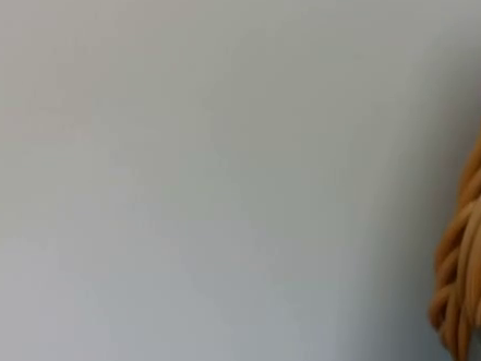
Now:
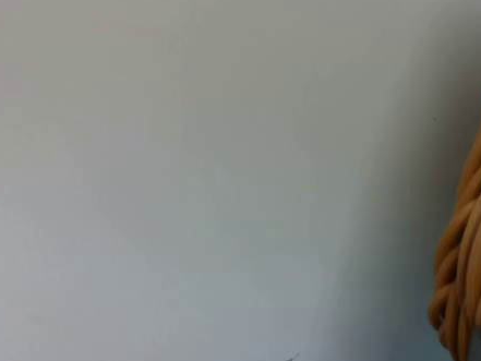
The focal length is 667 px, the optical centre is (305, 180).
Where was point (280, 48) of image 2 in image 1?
[292, 276]
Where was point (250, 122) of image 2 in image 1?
[264, 349]
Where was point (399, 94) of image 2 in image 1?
[409, 296]
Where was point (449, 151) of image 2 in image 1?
hidden
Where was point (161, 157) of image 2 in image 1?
out of view
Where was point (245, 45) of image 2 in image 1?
[258, 279]
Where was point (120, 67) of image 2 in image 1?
[141, 322]
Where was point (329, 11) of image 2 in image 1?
[337, 234]
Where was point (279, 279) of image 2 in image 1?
out of view
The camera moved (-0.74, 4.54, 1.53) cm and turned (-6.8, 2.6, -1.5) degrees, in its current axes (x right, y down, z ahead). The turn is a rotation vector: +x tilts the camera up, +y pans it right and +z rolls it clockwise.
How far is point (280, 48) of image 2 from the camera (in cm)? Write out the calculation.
Same point in image 1: (292, 276)
Lens distortion: small
Corrected for the turn = (292, 276) rotated by (6.8, -2.6, 1.5) degrees = (260, 196)
Shift in y = 196 - 48 = 148 px
Pixels from centre = 196 - 180 = 16 px
Depth = (focal length × move down - pixels from centre × move ahead) / shift = (667 × 4.54 - 16 × 1.53) / 148 = (3028.18 - 24.48) / 148 = 3003.7 / 148 = 20.3 cm
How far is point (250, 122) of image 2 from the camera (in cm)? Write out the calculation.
Same point in image 1: (264, 349)
Lens distortion: small
Corrected for the turn = (264, 349) rotated by (6.8, -2.6, 1.5) degrees = (231, 266)
Shift in y = 266 - 122 = 144 px
Pixels from centre = 266 - 180 = 86 px
Depth = (focal length × move down - pixels from centre × move ahead) / shift = (667 × 4.54 - 86 × 1.53) / 144 = (3028.18 - 131.58) / 144 = 2896.6 / 144 = 20.1 cm
